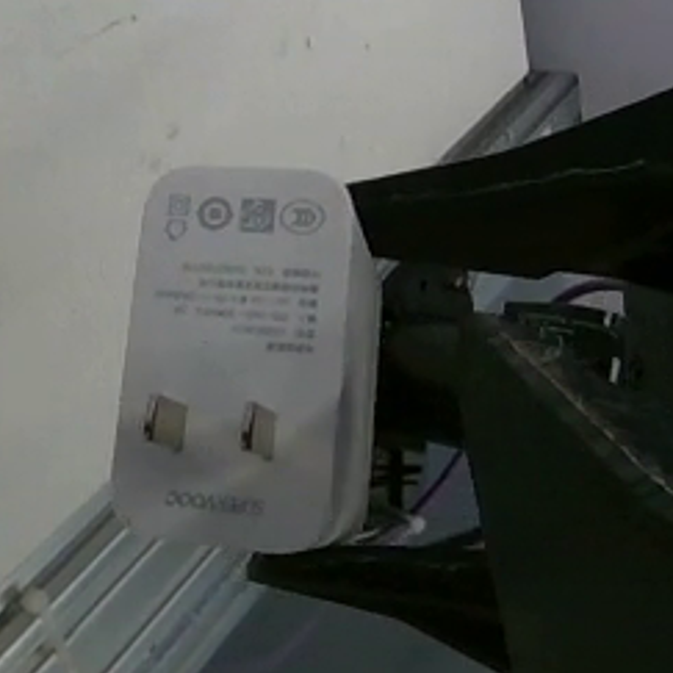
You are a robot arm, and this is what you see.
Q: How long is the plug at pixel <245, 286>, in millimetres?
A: Somewhere around 54 millimetres.
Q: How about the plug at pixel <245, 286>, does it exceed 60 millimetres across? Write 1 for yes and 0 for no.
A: 0
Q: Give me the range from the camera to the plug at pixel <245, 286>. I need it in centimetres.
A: Close to 15.7 centimetres.
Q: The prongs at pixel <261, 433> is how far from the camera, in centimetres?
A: Approximately 15.0 centimetres.
